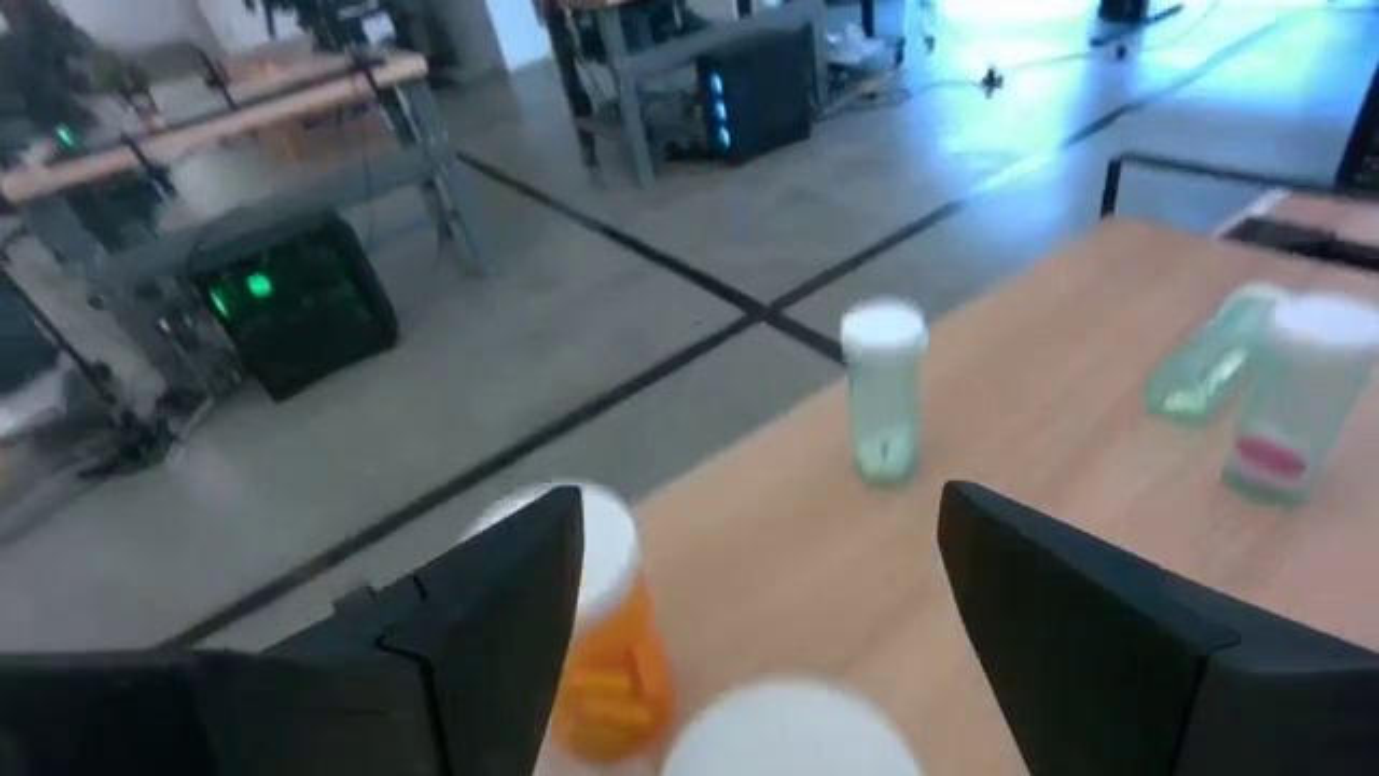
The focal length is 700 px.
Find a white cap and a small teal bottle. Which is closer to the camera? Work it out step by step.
White cap: at (787, 725), depth ≈ 11.5 cm
Small teal bottle: at (884, 337), depth ≈ 21.9 cm
Comparison: 11.5 < 21.9
Closer to the camera: white cap
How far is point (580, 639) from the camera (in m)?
0.156
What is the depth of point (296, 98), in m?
2.296
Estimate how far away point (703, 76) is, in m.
3.074
